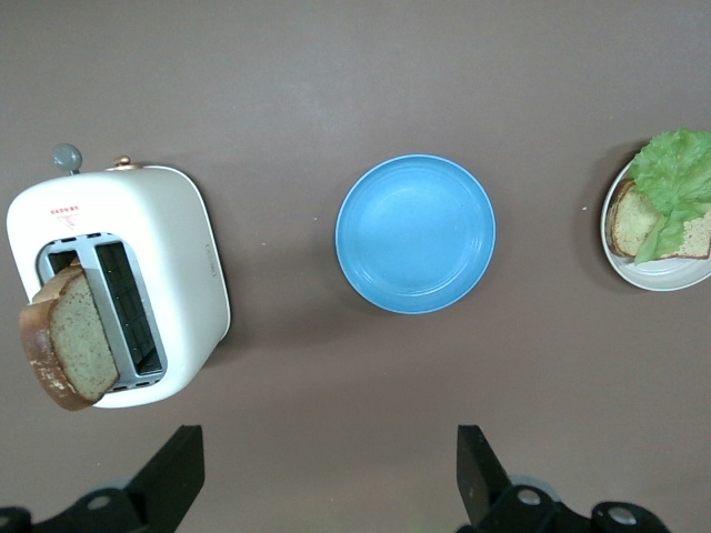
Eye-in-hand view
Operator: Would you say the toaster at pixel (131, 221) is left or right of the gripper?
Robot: left
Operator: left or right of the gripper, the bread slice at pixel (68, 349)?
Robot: left
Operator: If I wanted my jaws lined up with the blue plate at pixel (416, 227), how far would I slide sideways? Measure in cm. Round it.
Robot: right 8cm
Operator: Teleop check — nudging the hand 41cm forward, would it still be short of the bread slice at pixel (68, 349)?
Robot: no
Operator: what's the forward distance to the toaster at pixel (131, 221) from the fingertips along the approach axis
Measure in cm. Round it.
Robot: 22cm
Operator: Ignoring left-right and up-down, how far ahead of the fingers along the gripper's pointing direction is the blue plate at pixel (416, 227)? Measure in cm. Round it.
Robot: 39cm
